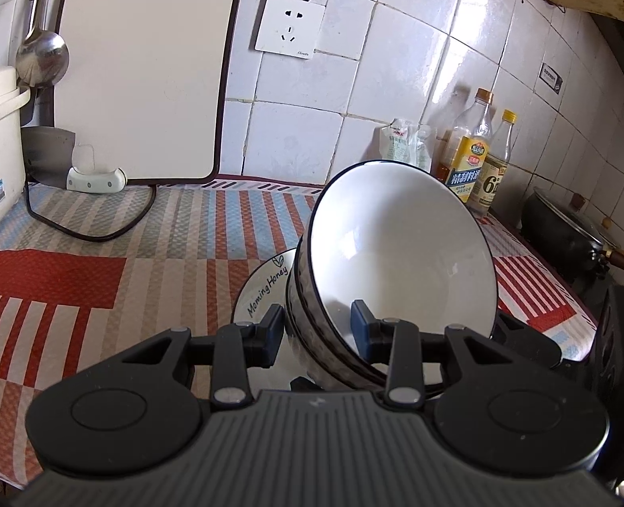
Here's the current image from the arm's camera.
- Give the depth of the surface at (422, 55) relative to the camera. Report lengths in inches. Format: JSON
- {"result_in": 15.8}
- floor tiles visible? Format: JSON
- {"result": false}
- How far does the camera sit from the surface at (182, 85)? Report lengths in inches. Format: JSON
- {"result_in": 12.6}
